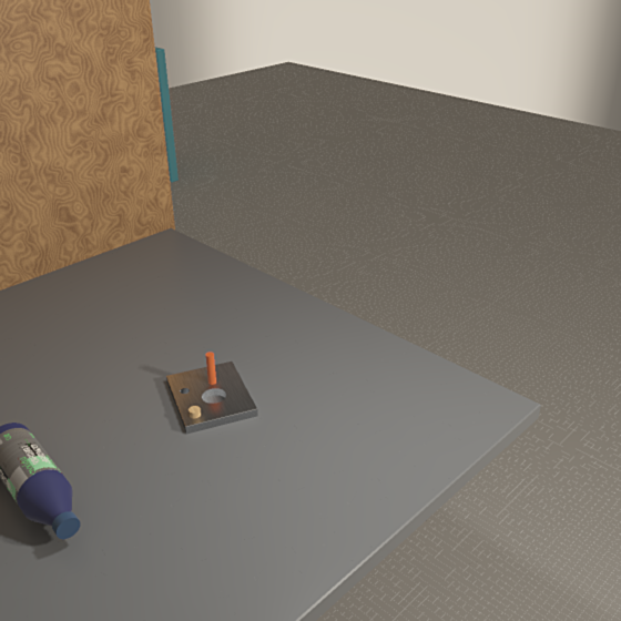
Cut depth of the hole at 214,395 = 13 mm
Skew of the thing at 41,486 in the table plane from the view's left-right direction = 50°
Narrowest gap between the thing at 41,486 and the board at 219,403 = 185 mm
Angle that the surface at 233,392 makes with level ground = 0°
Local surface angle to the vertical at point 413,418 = 90°
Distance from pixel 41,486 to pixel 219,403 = 296 mm
